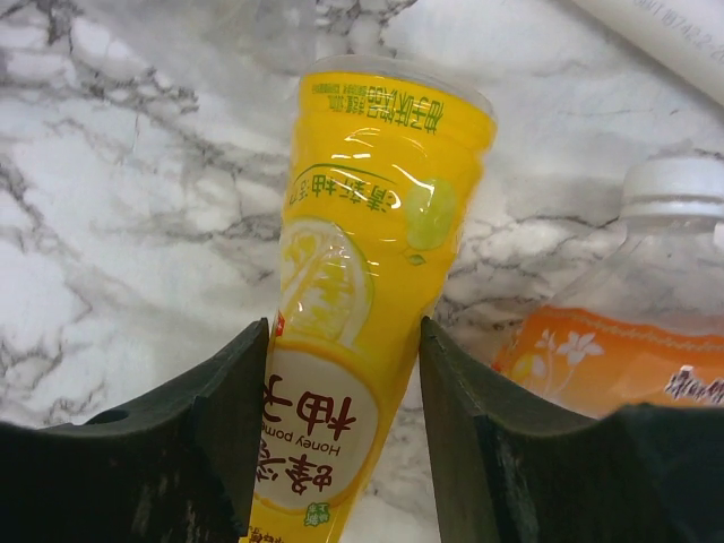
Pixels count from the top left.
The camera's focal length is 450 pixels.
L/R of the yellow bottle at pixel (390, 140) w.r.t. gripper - Right.
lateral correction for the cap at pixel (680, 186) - 4.1 inches to the right.
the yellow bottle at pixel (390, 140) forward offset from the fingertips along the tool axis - 1.0 inches.
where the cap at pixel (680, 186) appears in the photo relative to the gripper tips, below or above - Above.
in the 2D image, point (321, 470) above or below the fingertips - Below.
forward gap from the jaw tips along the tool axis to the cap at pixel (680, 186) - 1.1 inches.
